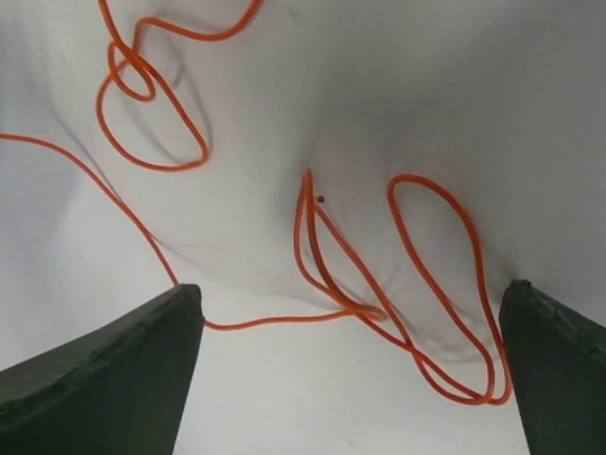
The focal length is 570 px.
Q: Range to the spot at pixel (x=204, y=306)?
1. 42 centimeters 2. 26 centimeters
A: 2
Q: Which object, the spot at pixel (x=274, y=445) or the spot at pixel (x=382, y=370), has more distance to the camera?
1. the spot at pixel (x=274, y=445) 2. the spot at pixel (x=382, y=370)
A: 1
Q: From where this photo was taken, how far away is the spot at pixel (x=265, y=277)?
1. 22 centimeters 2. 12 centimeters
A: 1
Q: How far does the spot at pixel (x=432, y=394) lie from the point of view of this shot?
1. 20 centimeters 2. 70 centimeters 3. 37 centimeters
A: 1
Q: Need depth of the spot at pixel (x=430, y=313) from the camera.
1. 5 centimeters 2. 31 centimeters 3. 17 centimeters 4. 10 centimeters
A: 3
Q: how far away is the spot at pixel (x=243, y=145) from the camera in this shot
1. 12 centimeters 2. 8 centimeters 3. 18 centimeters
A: 3
